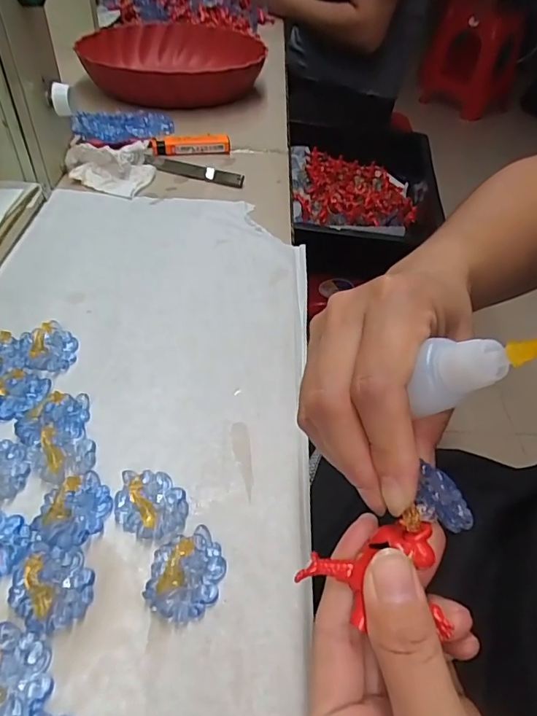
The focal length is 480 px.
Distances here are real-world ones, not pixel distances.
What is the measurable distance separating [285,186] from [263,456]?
0.323m

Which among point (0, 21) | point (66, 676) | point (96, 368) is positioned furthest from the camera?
point (0, 21)

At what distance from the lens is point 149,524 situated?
0.218 meters

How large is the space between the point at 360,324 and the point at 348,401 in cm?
2.9

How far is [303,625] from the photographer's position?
0.646 ft

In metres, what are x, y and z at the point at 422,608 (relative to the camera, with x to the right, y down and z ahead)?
(0.045, 0.074, 0.143)

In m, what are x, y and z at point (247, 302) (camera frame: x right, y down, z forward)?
(-0.015, -0.039, 0.344)

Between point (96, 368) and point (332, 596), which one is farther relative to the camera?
point (96, 368)

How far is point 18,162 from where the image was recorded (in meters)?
0.397

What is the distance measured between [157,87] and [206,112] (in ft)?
0.204

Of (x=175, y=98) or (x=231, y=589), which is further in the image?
(x=175, y=98)

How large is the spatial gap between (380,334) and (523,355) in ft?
0.143

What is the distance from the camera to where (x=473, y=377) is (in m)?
0.151

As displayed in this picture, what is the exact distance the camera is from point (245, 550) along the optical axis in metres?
0.218

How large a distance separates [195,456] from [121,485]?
40mm

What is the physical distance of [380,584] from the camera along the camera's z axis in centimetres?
14.7

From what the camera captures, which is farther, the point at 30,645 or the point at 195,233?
the point at 195,233

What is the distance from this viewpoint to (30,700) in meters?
0.174

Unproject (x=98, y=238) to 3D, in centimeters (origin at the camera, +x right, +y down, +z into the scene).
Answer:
(-13.9, -9.8, 39.6)

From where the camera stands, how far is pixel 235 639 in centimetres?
19.2

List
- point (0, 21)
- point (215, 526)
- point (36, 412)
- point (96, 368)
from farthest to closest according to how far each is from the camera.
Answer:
point (0, 21) > point (96, 368) > point (36, 412) > point (215, 526)

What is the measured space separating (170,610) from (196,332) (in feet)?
0.567

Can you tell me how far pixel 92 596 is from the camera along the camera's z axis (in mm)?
201
